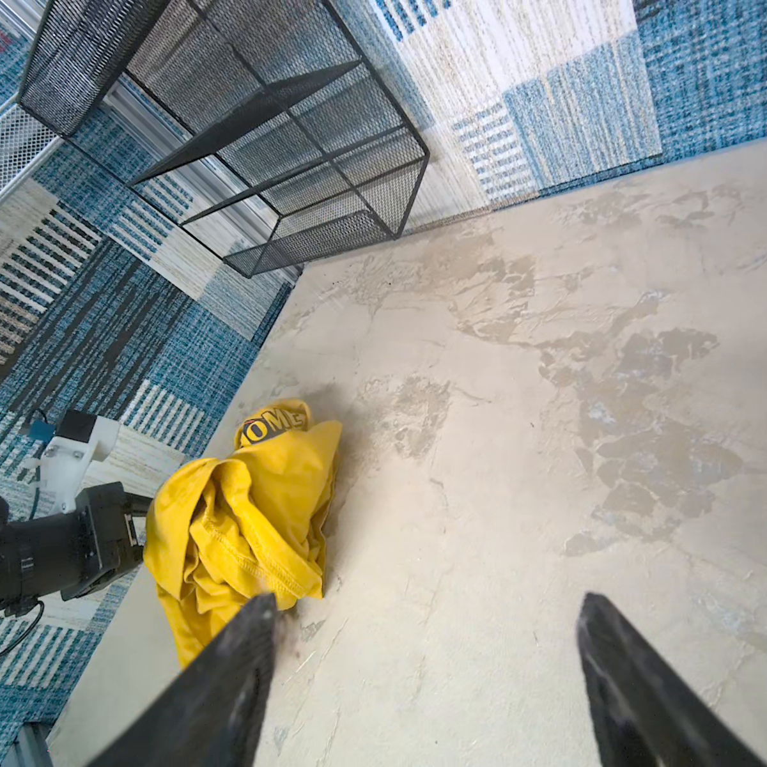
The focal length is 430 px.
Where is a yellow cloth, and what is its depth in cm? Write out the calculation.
Location: (236, 512)
Edges: (217, 459), (292, 605)
Apparent size = sqrt((292 - 217)^2 + (605 - 459)^2) = 164 px
True size: about 12.8 cm
Depth = focal length * true size / apparent size = 430 * 12.8 / 164 = 33.6 cm
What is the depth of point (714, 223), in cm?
34.3
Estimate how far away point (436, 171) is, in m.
0.55
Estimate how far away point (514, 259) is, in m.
0.46
